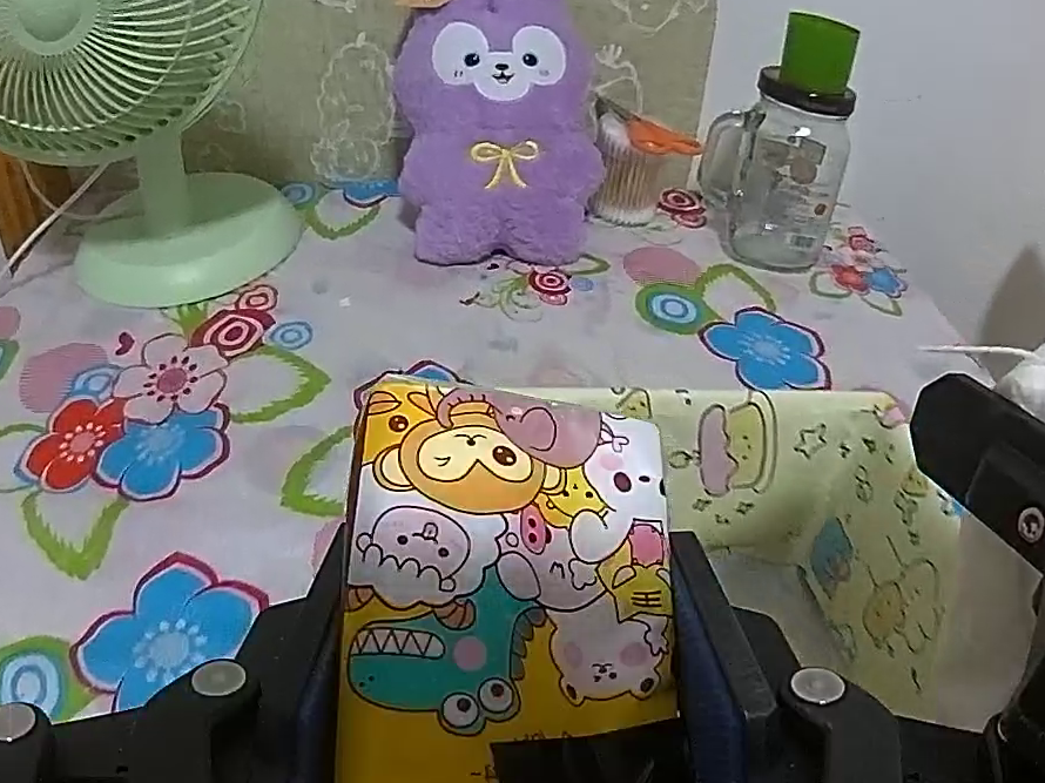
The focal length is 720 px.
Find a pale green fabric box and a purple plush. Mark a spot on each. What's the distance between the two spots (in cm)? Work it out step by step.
Pale green fabric box: pixel (857, 512), depth: about 25.2 cm
Purple plush: pixel (499, 125), depth: about 45.1 cm
Offset across the image: about 25.3 cm
Depth offset = 45.1 - 25.2 = 19.9 cm
Straight-line distance = sqrt(offset across the image^2 + depth offset^2) = sqrt(25.3^2 + 19.9^2) = 32.2 cm
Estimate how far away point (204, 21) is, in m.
0.314
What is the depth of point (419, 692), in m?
0.083
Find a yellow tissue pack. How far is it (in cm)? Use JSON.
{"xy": [493, 477], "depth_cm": 10.7}
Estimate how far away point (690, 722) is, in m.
0.088
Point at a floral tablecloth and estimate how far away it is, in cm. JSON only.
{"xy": [59, 477], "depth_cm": 31.0}
